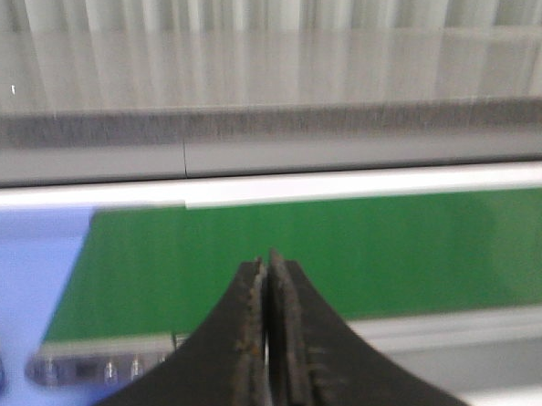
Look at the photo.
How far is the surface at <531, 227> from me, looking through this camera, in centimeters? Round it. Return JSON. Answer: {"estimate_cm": 34}
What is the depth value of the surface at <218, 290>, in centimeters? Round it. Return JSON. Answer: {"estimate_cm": 29}
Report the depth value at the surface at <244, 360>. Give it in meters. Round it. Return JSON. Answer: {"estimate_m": 0.07}
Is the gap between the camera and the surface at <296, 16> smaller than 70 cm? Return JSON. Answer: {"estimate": false}
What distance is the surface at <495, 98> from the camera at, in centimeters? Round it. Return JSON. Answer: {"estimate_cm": 57}
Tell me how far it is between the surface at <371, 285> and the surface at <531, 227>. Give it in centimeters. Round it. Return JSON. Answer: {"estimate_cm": 14}
